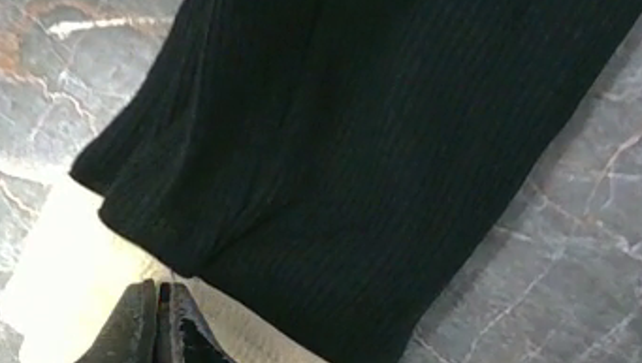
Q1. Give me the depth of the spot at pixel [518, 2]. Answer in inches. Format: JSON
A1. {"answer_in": 6.3}

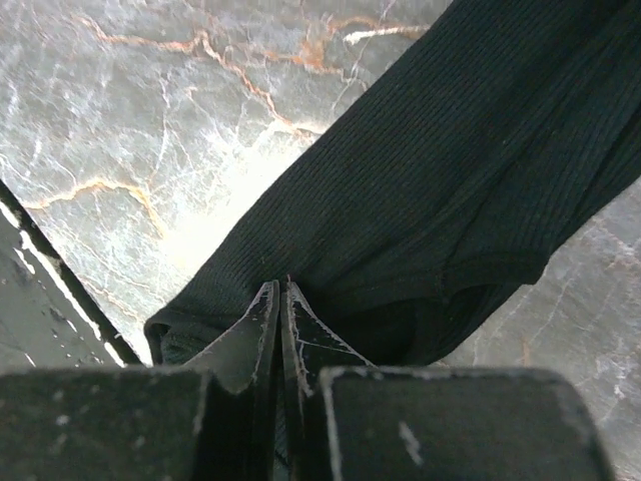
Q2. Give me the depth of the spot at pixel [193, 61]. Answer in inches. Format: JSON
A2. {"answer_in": 6.6}

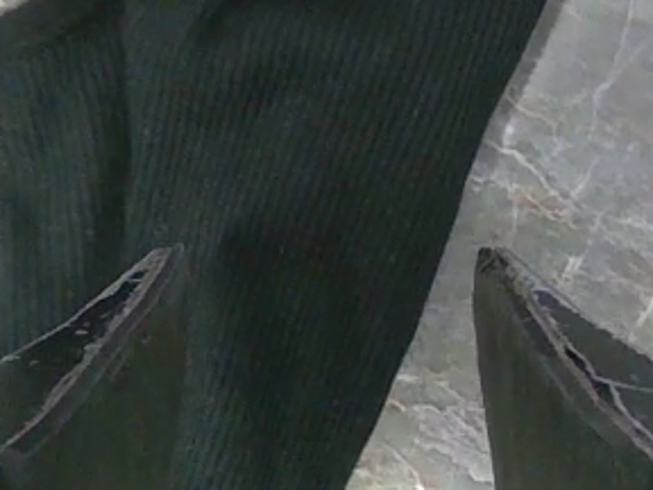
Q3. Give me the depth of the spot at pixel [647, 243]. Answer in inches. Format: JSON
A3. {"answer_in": 6.7}

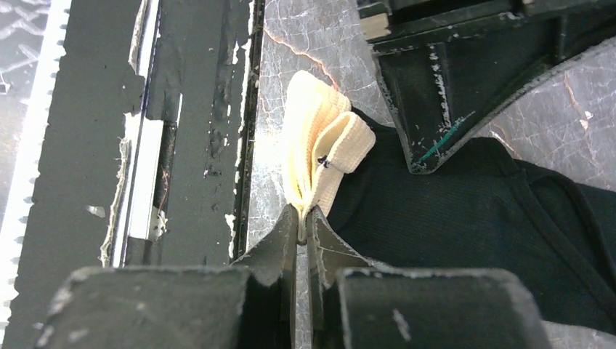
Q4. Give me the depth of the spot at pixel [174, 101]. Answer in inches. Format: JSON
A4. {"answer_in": 7.5}

